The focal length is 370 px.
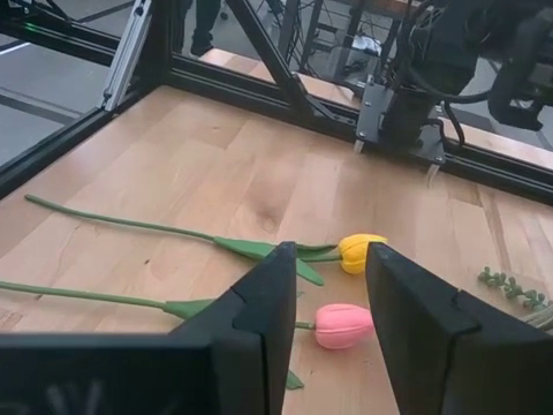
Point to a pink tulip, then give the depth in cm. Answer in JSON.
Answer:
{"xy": [343, 325], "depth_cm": 27.0}

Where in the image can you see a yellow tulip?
(362,250)

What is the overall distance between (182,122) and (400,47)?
0.28m

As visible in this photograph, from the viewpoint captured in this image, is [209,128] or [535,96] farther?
[209,128]

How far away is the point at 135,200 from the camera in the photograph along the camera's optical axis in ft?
1.18

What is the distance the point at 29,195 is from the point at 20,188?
0.01 m

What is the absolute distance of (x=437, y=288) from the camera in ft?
0.26

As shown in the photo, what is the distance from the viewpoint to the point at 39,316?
0.26 meters

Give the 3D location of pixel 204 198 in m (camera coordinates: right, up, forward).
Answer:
(-0.071, 0.009, 0.380)

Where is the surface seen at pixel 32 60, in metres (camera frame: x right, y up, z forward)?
(-1.361, 0.823, 2.162)

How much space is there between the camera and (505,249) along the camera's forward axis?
0.41m

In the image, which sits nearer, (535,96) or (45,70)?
(535,96)

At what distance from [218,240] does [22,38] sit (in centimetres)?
48.9

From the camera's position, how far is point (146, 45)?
49.6cm

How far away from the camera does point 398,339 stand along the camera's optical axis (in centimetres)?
8.2

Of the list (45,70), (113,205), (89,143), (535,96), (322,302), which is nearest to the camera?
(535,96)

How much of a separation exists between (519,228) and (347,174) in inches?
8.63

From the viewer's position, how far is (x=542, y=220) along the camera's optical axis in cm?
46.5

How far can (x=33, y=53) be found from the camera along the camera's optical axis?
2.23 m
